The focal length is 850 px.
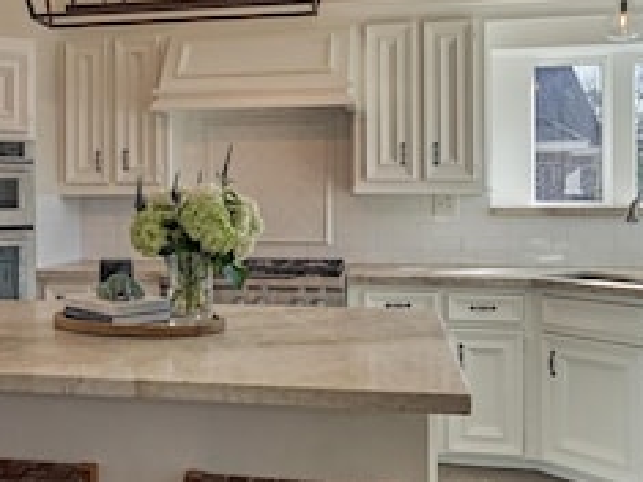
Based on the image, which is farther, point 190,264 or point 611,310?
point 611,310

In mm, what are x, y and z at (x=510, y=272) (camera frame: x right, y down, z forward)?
(874, 142, 4252)

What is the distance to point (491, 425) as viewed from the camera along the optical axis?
422cm

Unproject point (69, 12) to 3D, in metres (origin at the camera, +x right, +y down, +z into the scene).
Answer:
(-0.71, -0.65, 2.29)

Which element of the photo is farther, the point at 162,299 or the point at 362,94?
the point at 362,94

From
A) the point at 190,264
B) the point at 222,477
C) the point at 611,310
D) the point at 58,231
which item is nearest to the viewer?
the point at 222,477

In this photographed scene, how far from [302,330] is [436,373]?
61 cm

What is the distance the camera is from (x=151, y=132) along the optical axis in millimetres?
4509

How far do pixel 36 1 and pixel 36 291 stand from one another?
1.61 m

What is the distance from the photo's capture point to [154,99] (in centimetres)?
442

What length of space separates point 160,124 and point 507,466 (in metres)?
2.44

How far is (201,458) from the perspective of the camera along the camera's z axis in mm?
2168

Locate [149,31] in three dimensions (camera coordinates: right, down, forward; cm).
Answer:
(-95, -115, 450)

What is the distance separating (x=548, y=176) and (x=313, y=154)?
1.25 metres

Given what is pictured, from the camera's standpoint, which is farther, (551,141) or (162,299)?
(551,141)

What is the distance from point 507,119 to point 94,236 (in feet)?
7.91

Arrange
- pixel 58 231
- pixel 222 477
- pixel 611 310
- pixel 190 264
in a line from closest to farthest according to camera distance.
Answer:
1. pixel 222 477
2. pixel 190 264
3. pixel 611 310
4. pixel 58 231

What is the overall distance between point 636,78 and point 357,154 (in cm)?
149

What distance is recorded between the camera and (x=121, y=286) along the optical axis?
2570 mm

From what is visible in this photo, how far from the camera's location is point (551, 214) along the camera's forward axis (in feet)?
15.1

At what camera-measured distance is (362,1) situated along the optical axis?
4.31 m

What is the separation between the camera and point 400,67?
4.35 m

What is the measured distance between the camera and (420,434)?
6.94 feet
